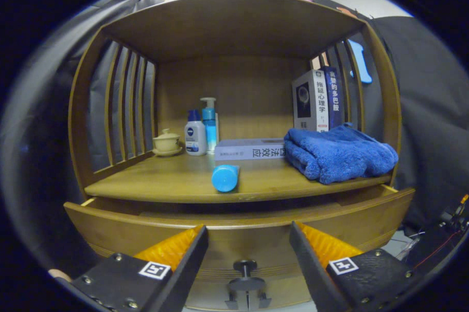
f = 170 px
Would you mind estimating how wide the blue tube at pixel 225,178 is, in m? ~0.032 m.
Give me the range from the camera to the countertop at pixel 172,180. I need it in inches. ~10.0 in.
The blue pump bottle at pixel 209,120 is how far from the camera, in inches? ~17.5 in.
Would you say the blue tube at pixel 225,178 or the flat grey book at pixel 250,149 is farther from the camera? The flat grey book.
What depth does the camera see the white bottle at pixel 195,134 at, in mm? ~428 mm.
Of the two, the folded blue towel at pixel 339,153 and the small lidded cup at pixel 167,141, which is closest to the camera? The folded blue towel.
